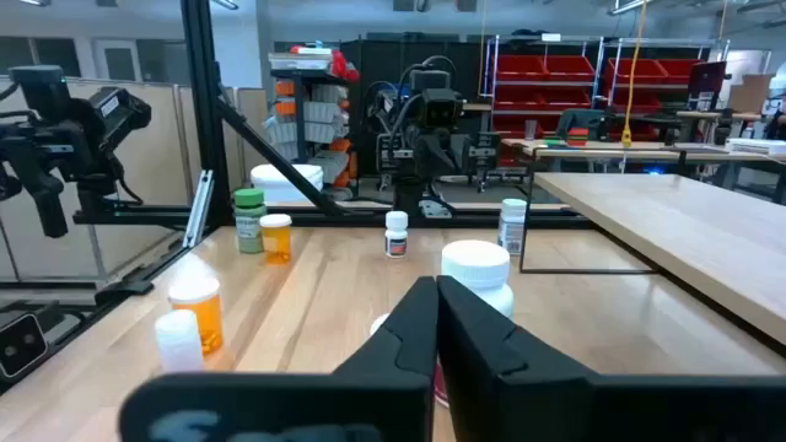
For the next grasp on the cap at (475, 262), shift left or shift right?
Right
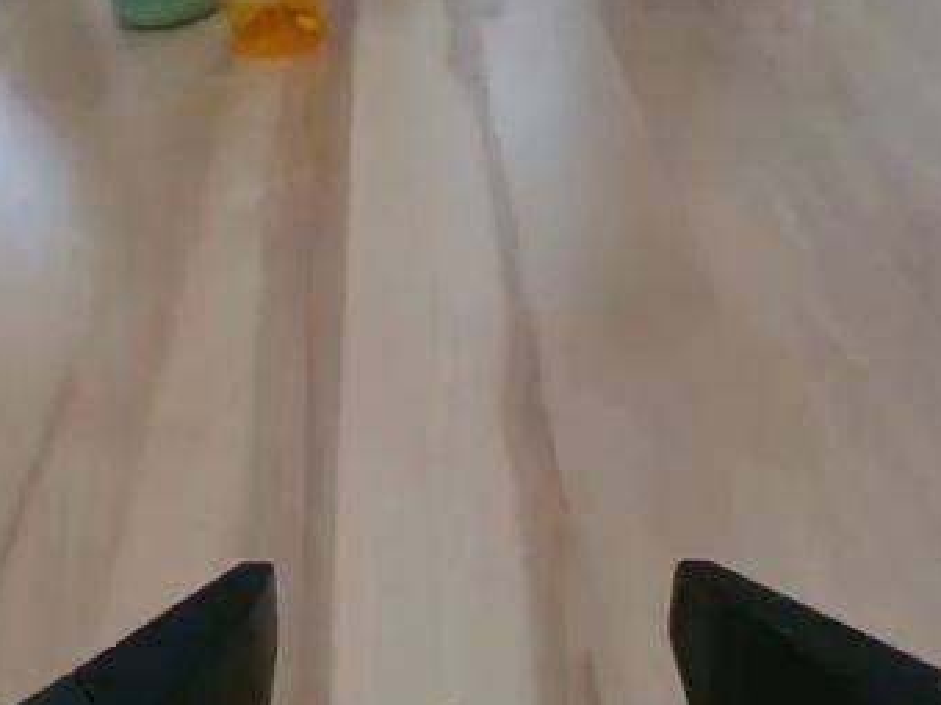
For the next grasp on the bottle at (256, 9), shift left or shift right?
Left
